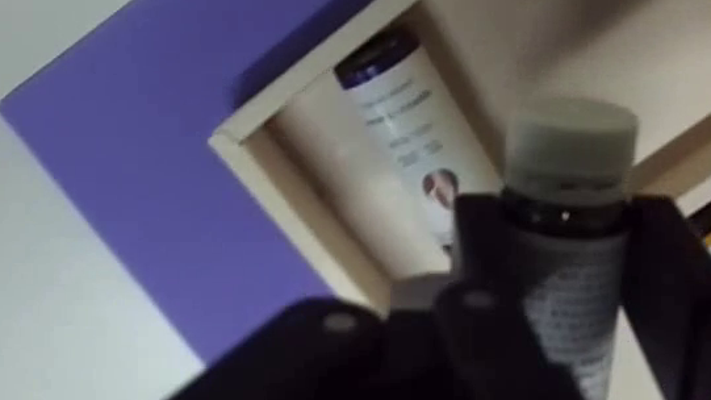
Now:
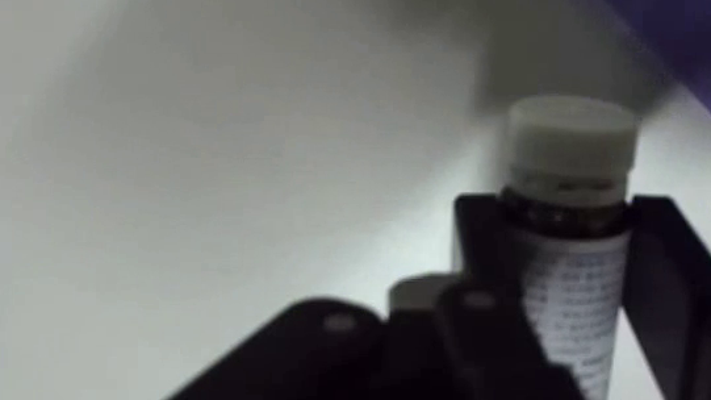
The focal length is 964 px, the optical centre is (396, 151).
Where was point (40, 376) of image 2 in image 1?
out of view
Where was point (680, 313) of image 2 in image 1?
on the gripper
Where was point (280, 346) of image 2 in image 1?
on the gripper
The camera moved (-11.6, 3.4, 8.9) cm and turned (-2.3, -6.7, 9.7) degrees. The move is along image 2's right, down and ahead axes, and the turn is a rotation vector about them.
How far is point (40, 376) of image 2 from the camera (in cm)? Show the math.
In image 1: out of view, so can't triangulate
Estimated depth ~ 24.3 cm
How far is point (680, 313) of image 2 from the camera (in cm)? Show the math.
In image 1: it moves with the camera, so can't triangulate
Estimated depth ~ 13.7 cm
